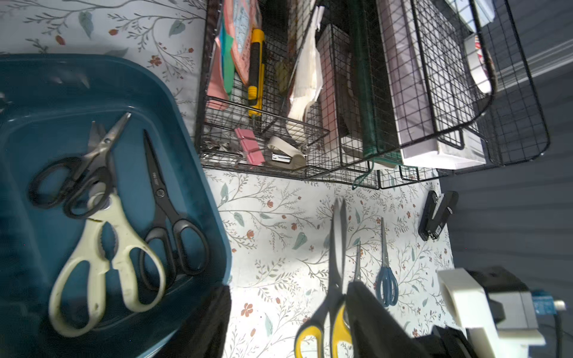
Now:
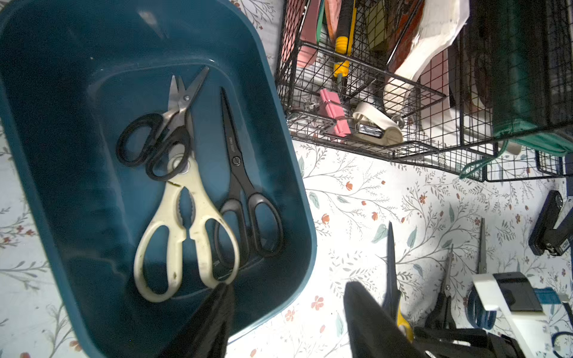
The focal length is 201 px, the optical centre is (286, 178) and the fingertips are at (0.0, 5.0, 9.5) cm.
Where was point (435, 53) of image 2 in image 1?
[308, 105]
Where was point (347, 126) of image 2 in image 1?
[261, 156]
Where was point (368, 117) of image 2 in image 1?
[278, 147]
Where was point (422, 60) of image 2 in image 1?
[303, 109]
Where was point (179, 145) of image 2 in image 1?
[100, 184]
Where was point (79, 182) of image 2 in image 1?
out of view
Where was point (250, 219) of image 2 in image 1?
[176, 243]
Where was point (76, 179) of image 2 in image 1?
out of view
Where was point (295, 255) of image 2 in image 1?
[217, 268]
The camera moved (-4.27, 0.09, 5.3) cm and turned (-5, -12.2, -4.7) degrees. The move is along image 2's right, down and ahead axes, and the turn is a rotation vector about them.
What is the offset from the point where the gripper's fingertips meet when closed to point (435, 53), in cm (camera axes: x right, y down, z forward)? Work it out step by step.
Match in image 1: (308, 105)
Lens distortion: small
Corrected for the turn = (308, 105) rotated by (5, 12.2, 4.7) degrees = (362, 84)
Parallax in x = 362 - 435 = -73 px
Pixels from centre = 362 - 286 = 76 px
Depth = (focal length * move right - pixels from centre * move ahead) / parallax = (201 * (-4.27) - 76 * 5.3) / (-73) = (-858.27 - 402.8) / (-73) = -1261.07 / (-73) = 17.3 cm
Right of the camera ≈ 12.9 cm
Down from the camera ≈ -10.1 cm
From the fingertips = (right, down, depth) - fingertips = (12.9, -10.1, 17.3) - (0.0, 5.0, 9.5) = (12.9, -15.1, 7.8) cm
Between the fingers? no
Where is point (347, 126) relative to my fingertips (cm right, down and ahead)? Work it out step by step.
Match in image 1: (261, 156)
Lens distortion: small
Corrected for the turn = (261, 156) rotated by (5, 12.2, 4.7) degrees = (307, 138)
Parallax in x = 307 - 347 = -40 px
Pixels from centre = 307 - 286 = 21 px
Depth = (focal length * move right - pixels from centre * move ahead) / parallax = (201 * (-4.27) - 21 * 5.3) / (-40) = (-858.27 - 111.3) / (-40) = -969.57 / (-40) = 24.2 cm
Right of the camera ≈ 7.4 cm
Down from the camera ≈ -5.8 cm
From the fingertips = (right, down, depth) - fingertips = (7.4, -5.8, 24.2) - (0.0, 5.0, 9.5) = (7.4, -10.8, 14.7) cm
Between the fingers? no
